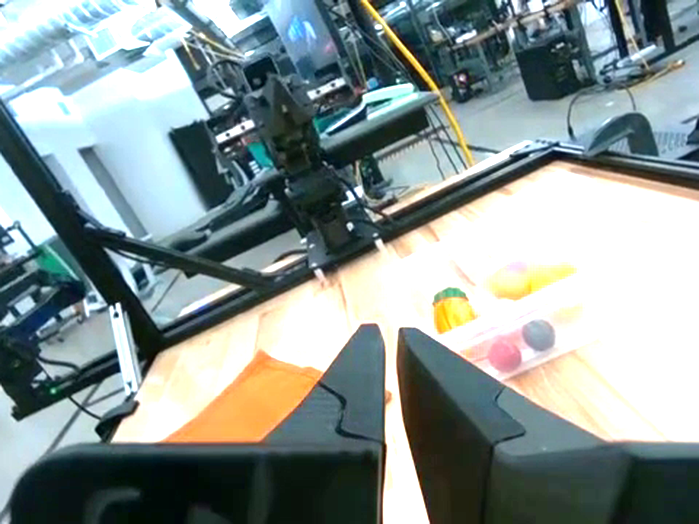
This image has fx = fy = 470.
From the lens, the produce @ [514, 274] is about forty-three centimetres away.
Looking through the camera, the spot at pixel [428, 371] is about eight centimetres away.
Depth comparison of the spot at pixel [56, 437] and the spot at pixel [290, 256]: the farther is the spot at pixel [56, 437].
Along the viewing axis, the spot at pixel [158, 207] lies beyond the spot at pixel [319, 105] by four hundred thirty-four centimetres.
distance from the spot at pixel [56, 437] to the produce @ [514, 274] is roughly three hundred five centimetres
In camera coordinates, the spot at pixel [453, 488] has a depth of seven centimetres.
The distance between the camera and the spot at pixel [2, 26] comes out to three hundred forty-six centimetres.
